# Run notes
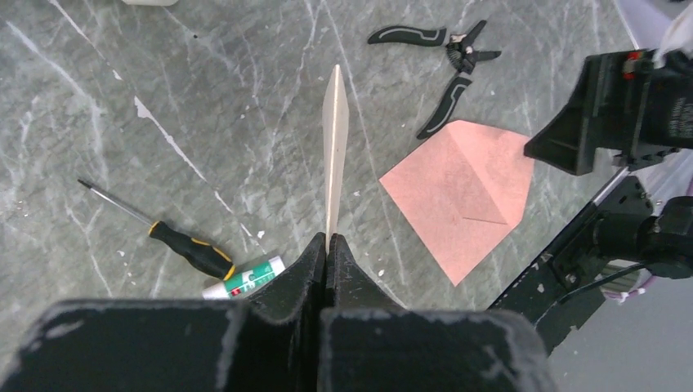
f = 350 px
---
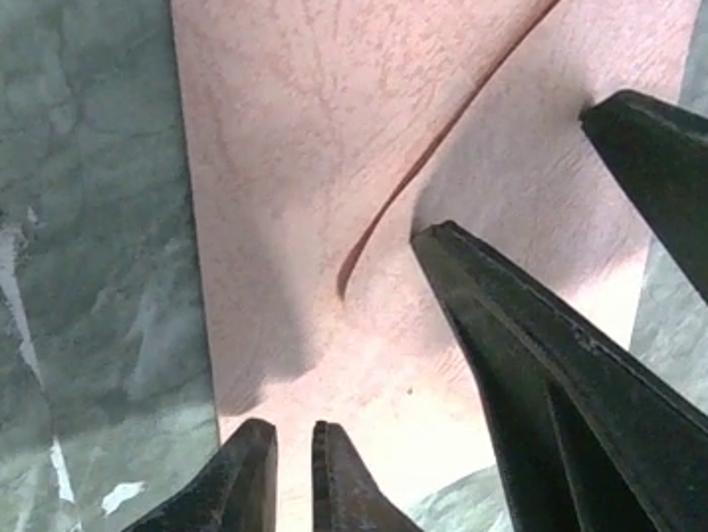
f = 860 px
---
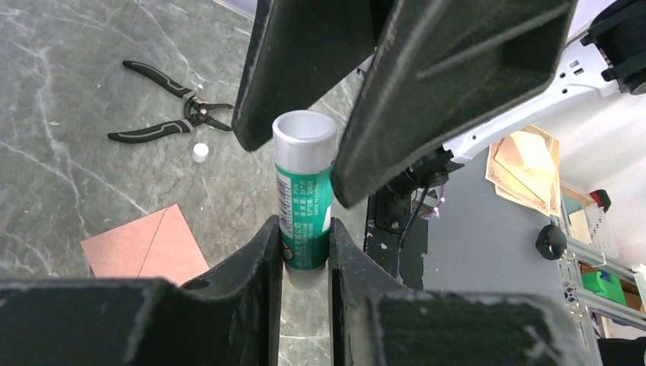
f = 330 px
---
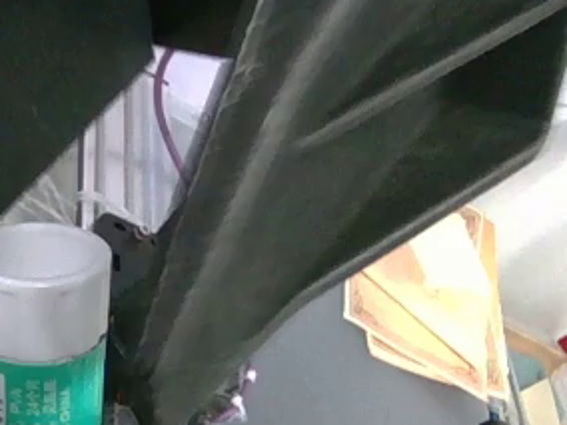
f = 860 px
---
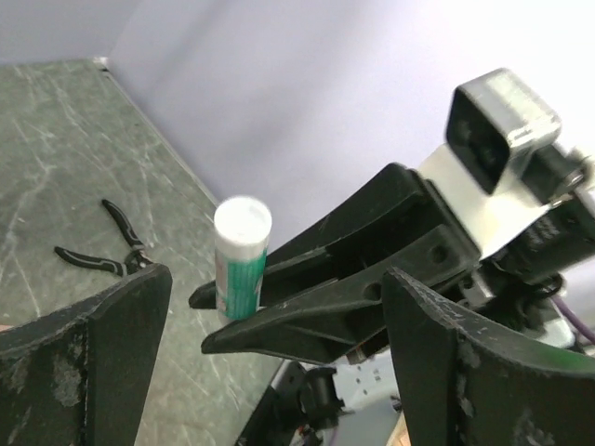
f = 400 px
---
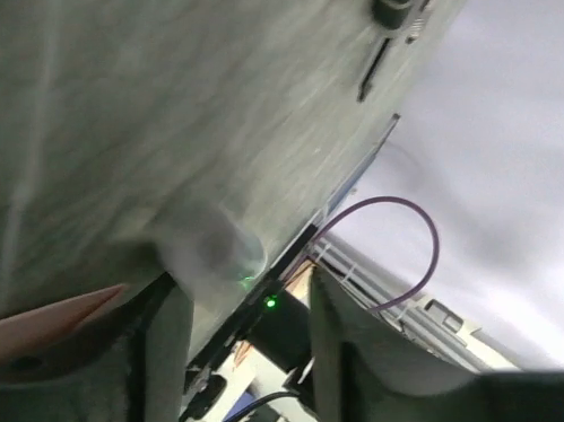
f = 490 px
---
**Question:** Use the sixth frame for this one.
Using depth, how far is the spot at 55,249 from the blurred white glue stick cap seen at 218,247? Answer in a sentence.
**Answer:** The distance is about 2.3 inches.

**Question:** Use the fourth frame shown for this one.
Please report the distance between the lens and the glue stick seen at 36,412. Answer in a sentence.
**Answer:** It's roughly 4.3 inches from the lens.

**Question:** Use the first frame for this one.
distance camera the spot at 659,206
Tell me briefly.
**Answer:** 21.1 inches or so.

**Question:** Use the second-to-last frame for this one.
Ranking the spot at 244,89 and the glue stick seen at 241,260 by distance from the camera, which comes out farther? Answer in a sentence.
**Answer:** The spot at 244,89 is deeper.

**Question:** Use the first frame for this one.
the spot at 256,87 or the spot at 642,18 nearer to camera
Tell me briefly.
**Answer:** Closer: the spot at 256,87

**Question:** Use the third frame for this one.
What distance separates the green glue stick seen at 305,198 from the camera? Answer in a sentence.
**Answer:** The green glue stick seen at 305,198 sits about 4.2 inches away.

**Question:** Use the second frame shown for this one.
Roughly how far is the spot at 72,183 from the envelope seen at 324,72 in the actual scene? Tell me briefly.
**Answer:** Estimated: 1.5 inches.

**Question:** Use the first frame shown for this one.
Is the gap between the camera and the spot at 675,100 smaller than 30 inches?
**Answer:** Yep.

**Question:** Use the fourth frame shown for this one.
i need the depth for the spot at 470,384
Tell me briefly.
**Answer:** Somewhere near 35.7 inches.

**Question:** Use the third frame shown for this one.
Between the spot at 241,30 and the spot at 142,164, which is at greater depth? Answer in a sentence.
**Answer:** That's the spot at 241,30.

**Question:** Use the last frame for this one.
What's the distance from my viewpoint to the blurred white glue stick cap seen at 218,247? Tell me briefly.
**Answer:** 5.3 inches, roughly.

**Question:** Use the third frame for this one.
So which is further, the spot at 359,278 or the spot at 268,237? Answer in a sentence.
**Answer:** The spot at 268,237, it's more distant.

